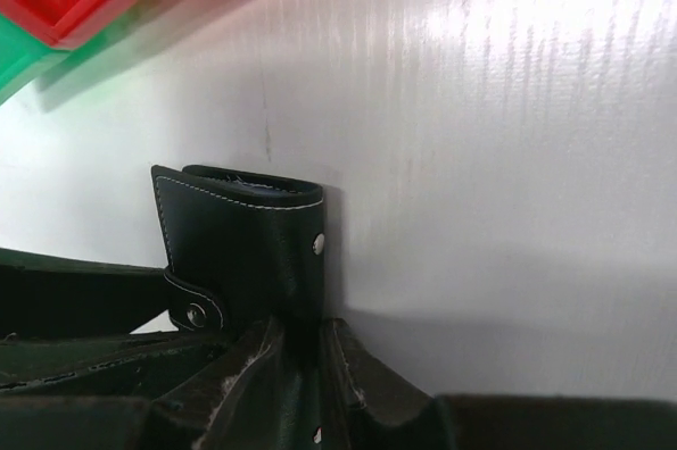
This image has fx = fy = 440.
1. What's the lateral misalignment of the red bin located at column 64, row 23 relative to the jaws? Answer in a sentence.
Lining my fingers up with the red bin located at column 64, row 23 takes a sideways move of 7.8 centimeters left.
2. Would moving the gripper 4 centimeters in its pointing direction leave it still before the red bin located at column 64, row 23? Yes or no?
yes
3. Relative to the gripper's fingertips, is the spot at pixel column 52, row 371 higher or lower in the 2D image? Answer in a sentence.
In the 2D image, the spot at pixel column 52, row 371 appears lower than the gripper's fingertips.
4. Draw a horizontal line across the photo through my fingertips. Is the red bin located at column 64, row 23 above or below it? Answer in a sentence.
The red bin located at column 64, row 23 appears above the fingertips in the photo.
